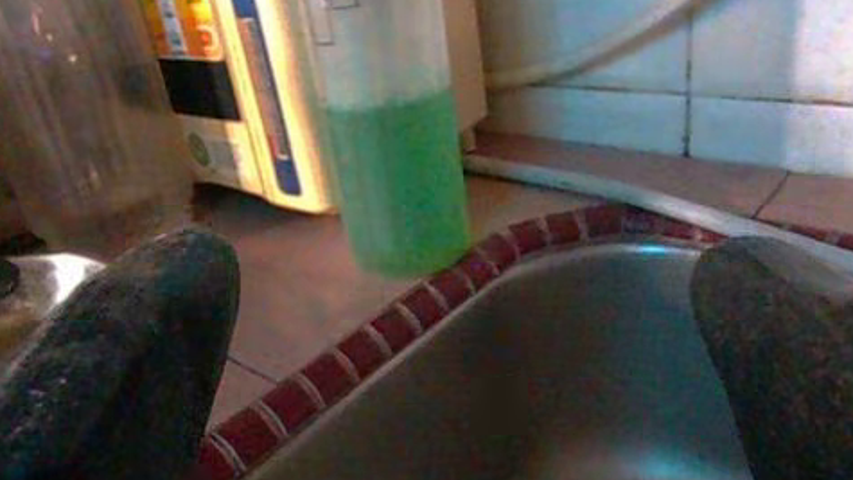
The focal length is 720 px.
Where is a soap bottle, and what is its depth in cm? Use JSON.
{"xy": [378, 74], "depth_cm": 29.8}
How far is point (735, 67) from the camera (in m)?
0.385
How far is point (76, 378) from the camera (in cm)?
6.2
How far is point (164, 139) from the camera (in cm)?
41.0
